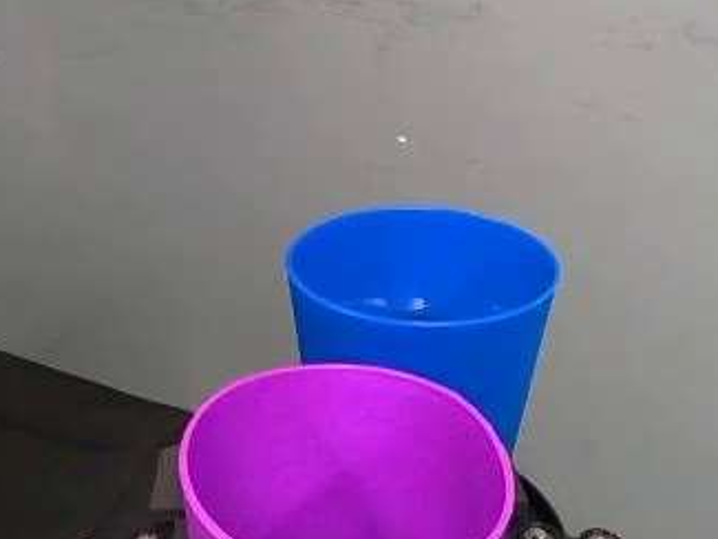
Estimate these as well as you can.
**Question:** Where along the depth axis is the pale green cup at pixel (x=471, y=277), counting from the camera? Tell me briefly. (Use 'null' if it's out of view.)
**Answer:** null

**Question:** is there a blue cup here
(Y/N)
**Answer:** Y.

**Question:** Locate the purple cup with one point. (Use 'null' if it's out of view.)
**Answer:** (x=339, y=513)

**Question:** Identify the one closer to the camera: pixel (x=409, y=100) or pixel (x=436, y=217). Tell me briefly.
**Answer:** Pixel (x=436, y=217) is closest.

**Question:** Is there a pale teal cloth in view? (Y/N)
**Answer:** N.

